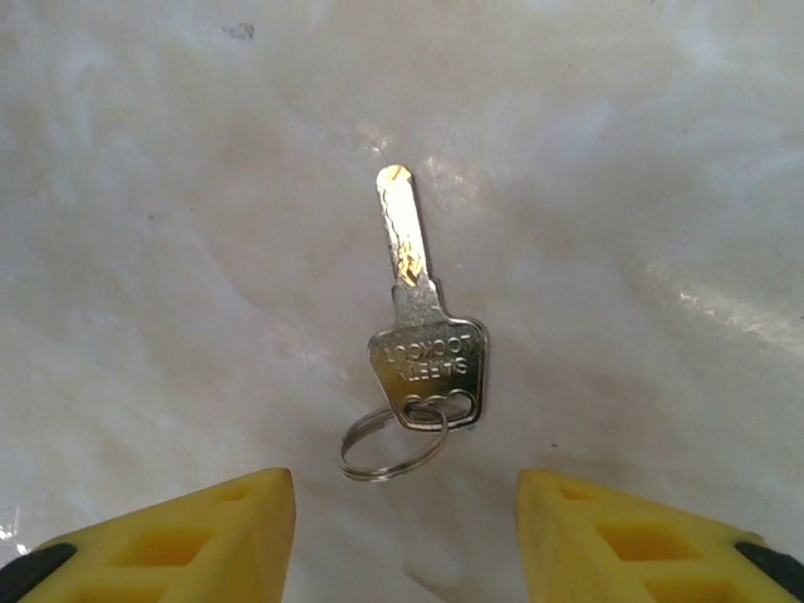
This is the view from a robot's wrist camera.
Relative to where the gripper currently aims, the key @ (429, 361) lies 0.5 cm to the right and 1.9 cm up.
The fingertips would draw level with the key @ (429, 361) after a forward move of 1.6 cm.
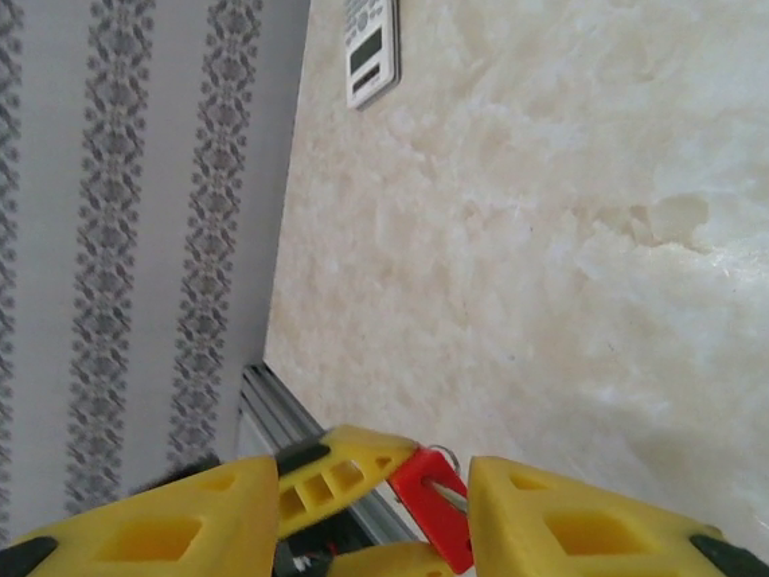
Relative to where the gripper currently aims, the red padlock @ (440, 519) lies 2.4 cm to the right and 8.1 cm down.
The fingertips would draw level with the red padlock @ (440, 519) after a forward move of 6.0 cm.
